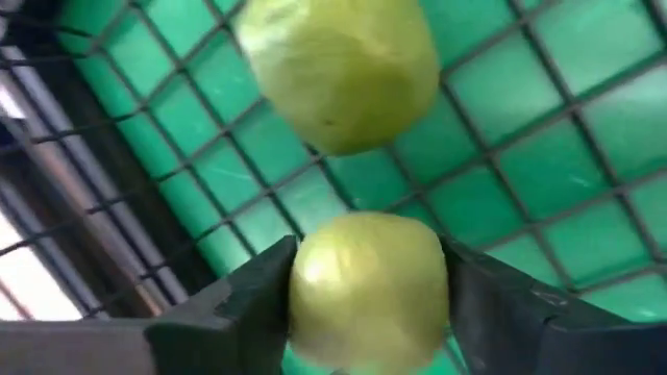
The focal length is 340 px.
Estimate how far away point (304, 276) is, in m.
0.080
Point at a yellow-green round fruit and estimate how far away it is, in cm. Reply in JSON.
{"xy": [341, 53], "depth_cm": 7.3}
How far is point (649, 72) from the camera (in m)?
0.092
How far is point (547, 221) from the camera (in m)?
0.111
